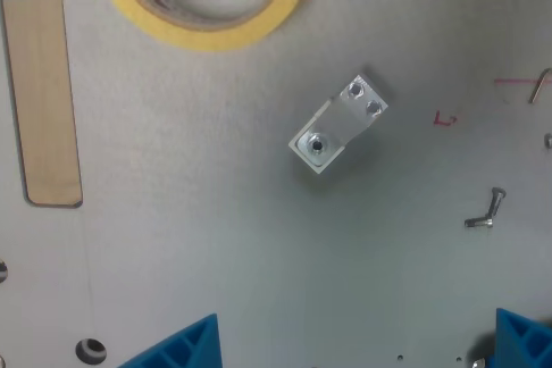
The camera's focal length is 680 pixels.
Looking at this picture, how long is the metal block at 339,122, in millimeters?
Roughly 52 mm.
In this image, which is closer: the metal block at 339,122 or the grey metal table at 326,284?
The metal block, I think.
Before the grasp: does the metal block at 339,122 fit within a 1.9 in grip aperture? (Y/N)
Y
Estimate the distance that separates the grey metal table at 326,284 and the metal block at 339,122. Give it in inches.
About 4.1 in, straight-line.
